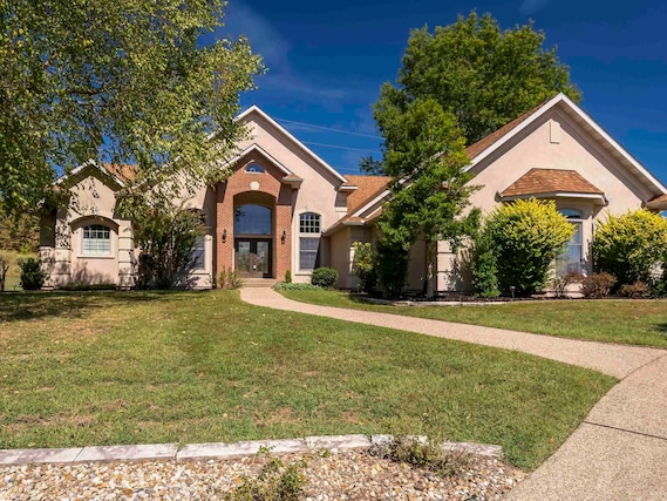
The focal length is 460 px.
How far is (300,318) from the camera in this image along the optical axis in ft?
34.0

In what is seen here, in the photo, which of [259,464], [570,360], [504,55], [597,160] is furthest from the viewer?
[504,55]

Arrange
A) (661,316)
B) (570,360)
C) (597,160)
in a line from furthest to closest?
(597,160), (661,316), (570,360)

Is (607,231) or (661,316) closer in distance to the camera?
(661,316)

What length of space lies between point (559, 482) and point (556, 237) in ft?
38.2

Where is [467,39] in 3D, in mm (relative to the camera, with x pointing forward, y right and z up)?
(30228, 8764, 13826)

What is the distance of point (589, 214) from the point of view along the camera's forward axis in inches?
601

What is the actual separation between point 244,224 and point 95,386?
17.6 meters

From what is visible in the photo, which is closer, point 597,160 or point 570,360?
point 570,360

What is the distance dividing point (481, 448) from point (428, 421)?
2.23 ft

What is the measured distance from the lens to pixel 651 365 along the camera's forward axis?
6372 millimetres

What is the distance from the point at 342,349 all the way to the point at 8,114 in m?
8.46

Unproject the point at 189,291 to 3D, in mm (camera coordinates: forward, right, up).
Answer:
(18535, -5691, -1621)

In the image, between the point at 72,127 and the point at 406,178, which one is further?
the point at 406,178

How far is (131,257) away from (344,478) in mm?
18740

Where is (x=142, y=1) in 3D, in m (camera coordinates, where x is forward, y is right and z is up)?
(10.99, -4.46, 5.81)

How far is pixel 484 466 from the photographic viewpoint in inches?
146

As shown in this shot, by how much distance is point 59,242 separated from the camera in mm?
19768

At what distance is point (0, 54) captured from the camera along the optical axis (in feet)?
29.4

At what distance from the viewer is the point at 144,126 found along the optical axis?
11053 mm

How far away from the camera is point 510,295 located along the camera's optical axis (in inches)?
584

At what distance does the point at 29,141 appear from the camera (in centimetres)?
982

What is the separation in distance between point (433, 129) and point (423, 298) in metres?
5.16
